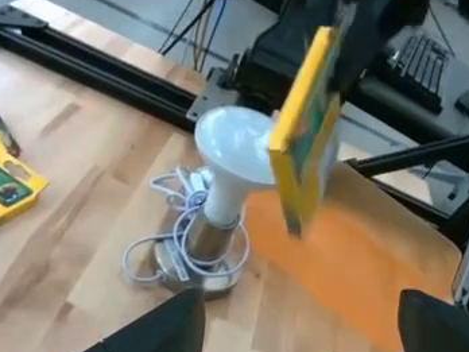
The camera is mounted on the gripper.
**Question:** Someone who gets it wrong says the white lamp @ x=220, y=158 is on which side of the gripper in the camera view, right or left?
a: right
b: left
**Answer:** a

**Question:** If the goal is to get the held box @ x=307, y=118 farther from the photo's vertical midline, should I tap its left or right side?
a: left
b: right
**Answer:** a

**Question:** Should a hand pushing the white lamp @ x=220, y=158 toward the gripper rest on its right side, camera's view?
a: no
b: yes
**Answer:** a

